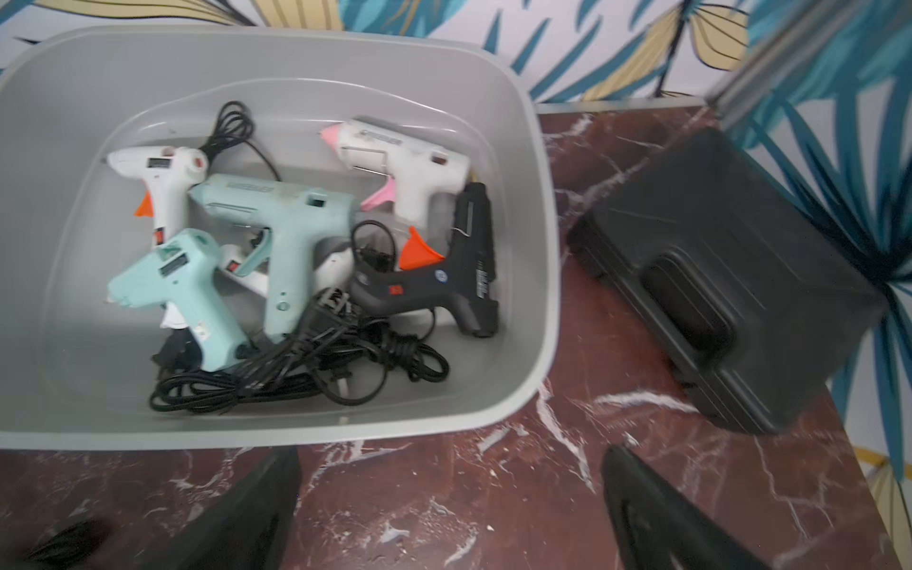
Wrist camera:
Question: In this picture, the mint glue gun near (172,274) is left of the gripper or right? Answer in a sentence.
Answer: With respect to the fingers, the mint glue gun near (172,274) is located on the left.

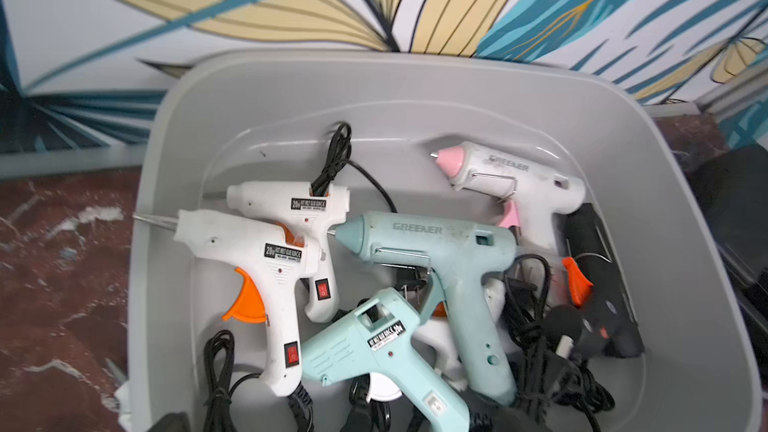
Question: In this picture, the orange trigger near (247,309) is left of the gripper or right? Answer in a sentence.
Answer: With respect to the fingers, the orange trigger near (247,309) is located on the left.

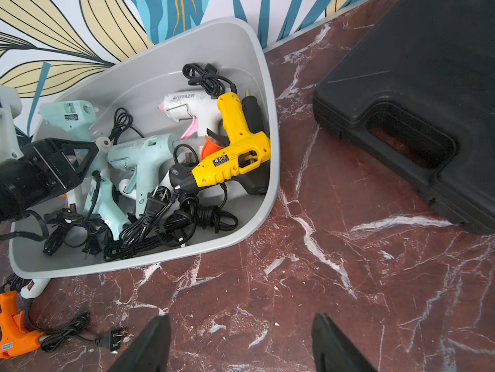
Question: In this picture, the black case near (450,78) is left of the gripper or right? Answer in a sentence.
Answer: With respect to the fingers, the black case near (450,78) is located on the right.

